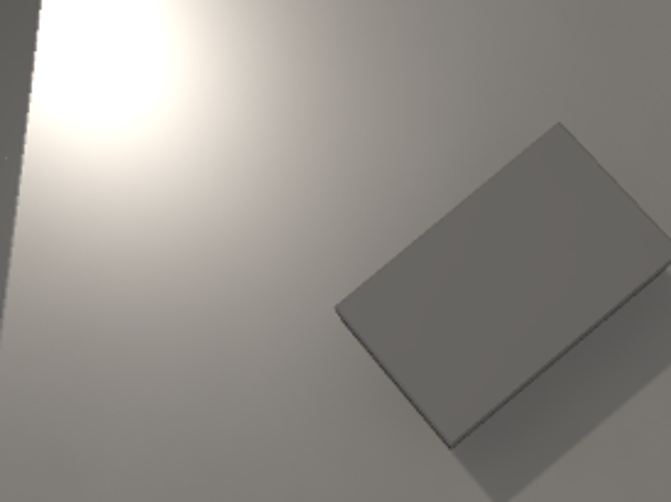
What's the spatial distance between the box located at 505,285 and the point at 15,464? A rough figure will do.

16 centimetres

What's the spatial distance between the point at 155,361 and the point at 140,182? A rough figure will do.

6 centimetres

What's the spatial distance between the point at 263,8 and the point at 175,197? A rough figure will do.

7 centimetres

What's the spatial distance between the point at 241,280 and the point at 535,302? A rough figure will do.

9 centimetres

